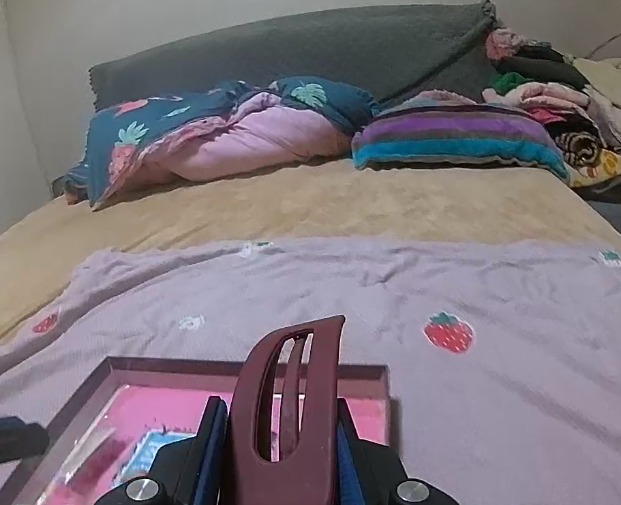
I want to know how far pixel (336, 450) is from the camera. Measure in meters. 0.10
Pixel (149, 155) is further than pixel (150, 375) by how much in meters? 0.83
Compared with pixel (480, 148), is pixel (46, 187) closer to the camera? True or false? false
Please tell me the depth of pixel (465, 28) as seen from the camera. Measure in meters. 1.71
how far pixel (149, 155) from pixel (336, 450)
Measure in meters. 1.30
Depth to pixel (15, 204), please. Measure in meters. 2.27
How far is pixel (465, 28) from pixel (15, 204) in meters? 2.84
